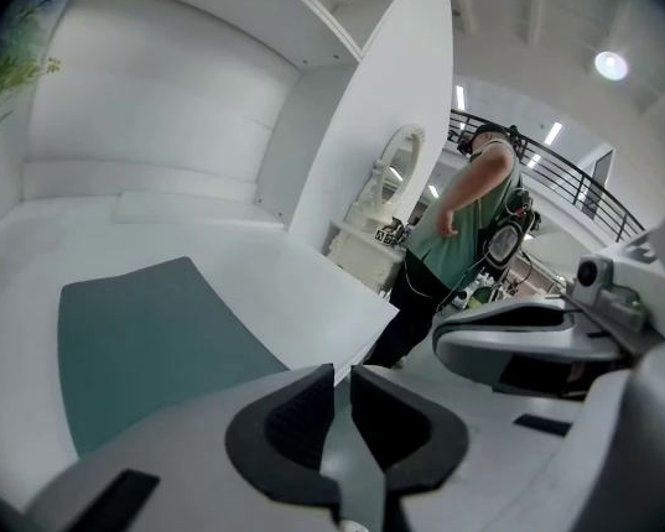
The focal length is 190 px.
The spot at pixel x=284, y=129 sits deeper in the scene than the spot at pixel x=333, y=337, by 278 mm.
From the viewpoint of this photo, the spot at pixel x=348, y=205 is 1103 mm away.
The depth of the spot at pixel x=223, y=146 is 470 mm.
